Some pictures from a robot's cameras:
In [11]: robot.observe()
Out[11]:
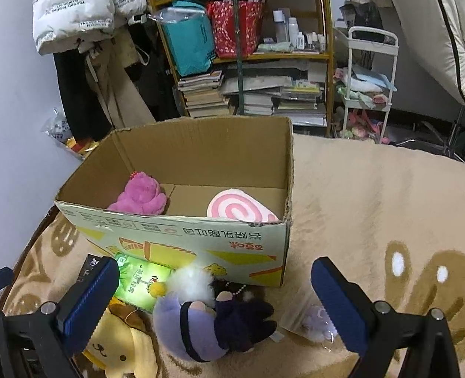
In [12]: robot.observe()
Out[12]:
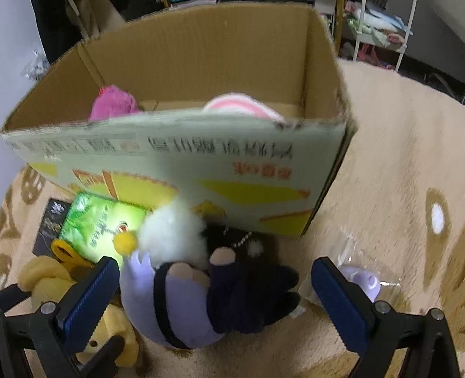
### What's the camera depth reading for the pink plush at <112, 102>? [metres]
~0.196 m

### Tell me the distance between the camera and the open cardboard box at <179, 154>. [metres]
~0.093 m

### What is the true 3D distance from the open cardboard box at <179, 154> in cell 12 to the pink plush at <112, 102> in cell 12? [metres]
~0.159 m

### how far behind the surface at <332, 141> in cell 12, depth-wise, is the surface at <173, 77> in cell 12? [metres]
~0.146 m

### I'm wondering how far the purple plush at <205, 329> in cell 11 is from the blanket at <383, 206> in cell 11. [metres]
~0.267 m

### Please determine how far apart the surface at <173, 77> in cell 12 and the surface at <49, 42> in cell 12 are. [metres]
~0.825 m

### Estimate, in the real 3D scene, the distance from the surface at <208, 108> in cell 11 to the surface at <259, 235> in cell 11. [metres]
~0.949 m

